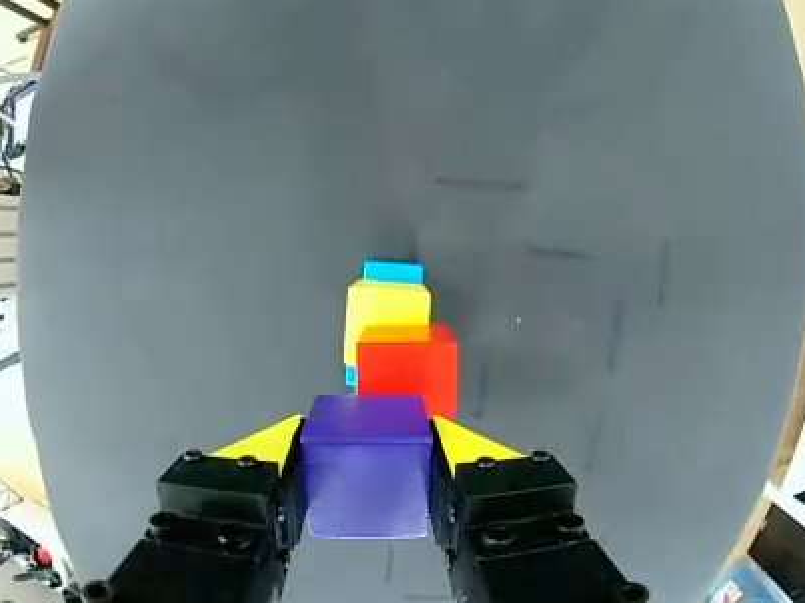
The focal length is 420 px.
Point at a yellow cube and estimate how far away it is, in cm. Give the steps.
Location: (376, 302)
Edges: (344, 323), (428, 323)
Size in the image = 428 − 344 = 84 px
Physical size ≈ 3.0 cm
Depth = focal length × physical size ÷ size in the image = 420 × 3.0 ÷ 84 = 15.0 cm
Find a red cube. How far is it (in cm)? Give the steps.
Location: (398, 358)
Edges: (358, 371), (458, 371)
Size in the image = 458 − 358 = 100 px
Physical size ≈ 3.0 cm
Depth = focal length × physical size ÷ size in the image = 420 × 3.0 ÷ 100 = 12.6 cm
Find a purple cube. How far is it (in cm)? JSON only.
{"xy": [366, 444], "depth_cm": 8.7}
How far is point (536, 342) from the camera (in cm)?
23.6
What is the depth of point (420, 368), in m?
0.123
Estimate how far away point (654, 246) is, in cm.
22.6
